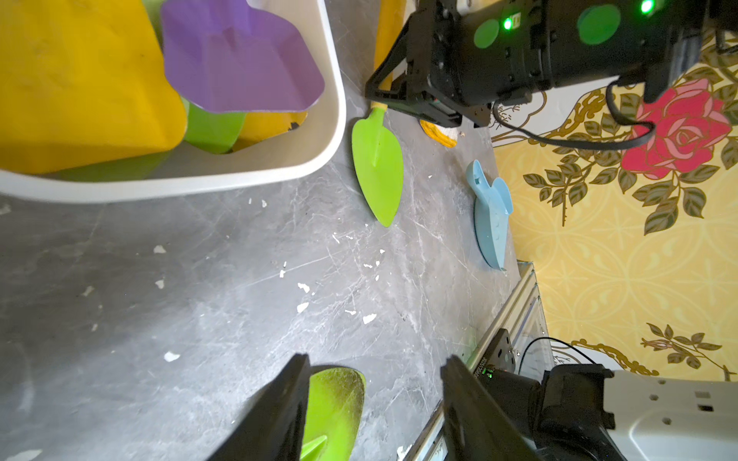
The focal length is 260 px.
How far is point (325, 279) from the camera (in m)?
0.21
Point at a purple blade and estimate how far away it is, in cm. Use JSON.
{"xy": [239, 60], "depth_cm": 14.0}
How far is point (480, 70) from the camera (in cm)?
17.0
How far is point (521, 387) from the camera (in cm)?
31.9
